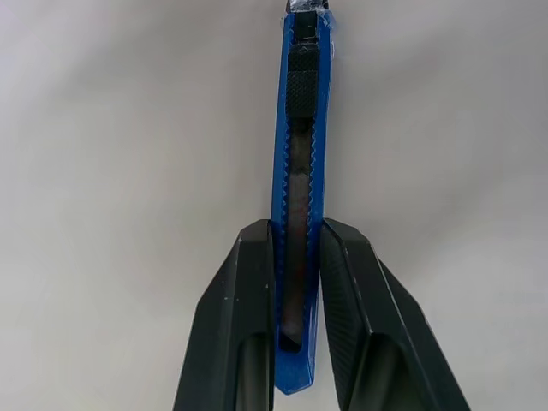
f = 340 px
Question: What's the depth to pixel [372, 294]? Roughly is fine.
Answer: 6 cm.

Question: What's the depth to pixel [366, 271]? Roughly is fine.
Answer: 7 cm.

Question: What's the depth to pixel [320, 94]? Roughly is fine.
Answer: 10 cm.

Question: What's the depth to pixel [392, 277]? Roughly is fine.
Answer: 7 cm.

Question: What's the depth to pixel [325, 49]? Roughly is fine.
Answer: 10 cm.

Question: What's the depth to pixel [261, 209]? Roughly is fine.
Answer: 11 cm.

